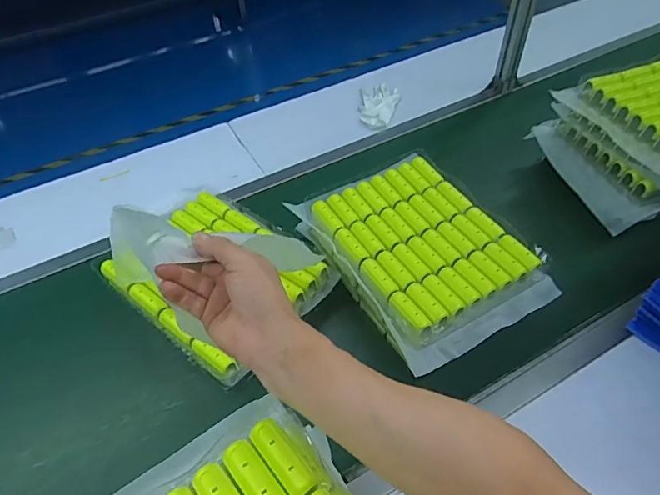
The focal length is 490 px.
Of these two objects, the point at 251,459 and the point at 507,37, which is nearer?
the point at 251,459

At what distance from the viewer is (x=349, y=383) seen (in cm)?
37.6

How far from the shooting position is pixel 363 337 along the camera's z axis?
2.819ft

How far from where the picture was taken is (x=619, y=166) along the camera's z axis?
935mm

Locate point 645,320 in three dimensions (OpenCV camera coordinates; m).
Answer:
(0.522, 0.121, 0.812)

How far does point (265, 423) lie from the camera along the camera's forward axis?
0.464m

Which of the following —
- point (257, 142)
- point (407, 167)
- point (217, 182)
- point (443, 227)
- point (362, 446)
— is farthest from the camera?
point (257, 142)

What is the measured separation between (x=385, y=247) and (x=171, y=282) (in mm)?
474

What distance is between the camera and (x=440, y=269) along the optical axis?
78.6 centimetres

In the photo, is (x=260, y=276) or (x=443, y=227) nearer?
(x=260, y=276)

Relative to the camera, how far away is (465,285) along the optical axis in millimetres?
762

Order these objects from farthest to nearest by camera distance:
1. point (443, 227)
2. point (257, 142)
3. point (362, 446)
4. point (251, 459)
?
point (257, 142), point (443, 227), point (251, 459), point (362, 446)

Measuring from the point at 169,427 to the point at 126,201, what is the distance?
0.545 metres

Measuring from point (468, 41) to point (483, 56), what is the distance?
0.201 feet

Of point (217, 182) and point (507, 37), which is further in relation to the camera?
point (507, 37)

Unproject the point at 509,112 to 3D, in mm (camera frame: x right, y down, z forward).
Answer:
(438, -330, 1193)

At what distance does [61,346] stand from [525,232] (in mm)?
1134

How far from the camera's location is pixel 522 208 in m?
1.236

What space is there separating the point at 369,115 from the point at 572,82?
0.472 meters

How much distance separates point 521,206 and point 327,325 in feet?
2.130

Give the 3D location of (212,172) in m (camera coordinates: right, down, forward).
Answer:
(-0.274, -0.175, 1.130)

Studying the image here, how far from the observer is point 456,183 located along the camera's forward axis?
929 mm

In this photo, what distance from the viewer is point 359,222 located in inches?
34.14
